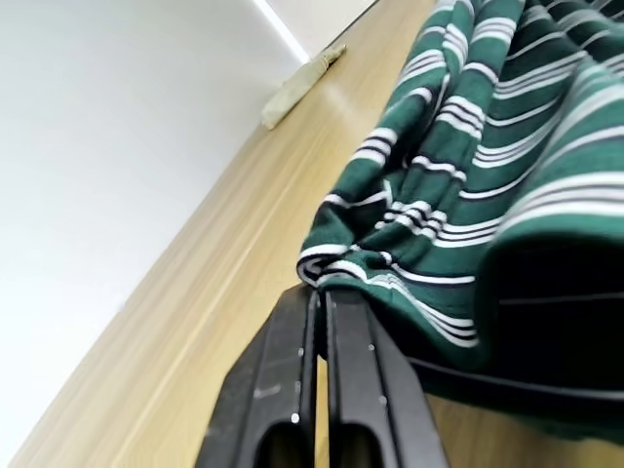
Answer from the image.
Looking through the camera, the point at 370,327 is about 6.5 centimetres away.
Judging by eye, the point at 165,181 is 62.0 centimetres from the camera.
The point at 450,122 has a depth from the camera of 10.1 centimetres.
